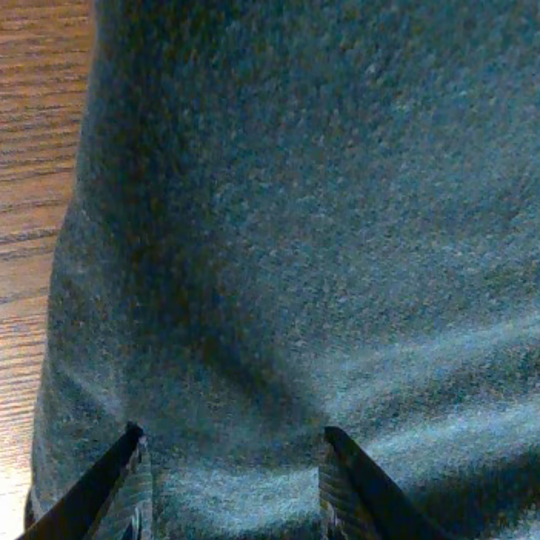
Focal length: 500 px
To point the jaws dead-on at the garment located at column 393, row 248, how much should they move horizontally and vertically in the gripper frame?
a) left: 3.5 cm, up: 3.0 cm b) right: 3.5 cm, up: 3.0 cm c) right: 3.5 cm, down: 3.0 cm d) left: 3.5 cm, down: 3.0 cm
=> b
Distance the end effector must still advance to draw level with the garment?
a) 5.7 cm b) 3.0 cm
=> b
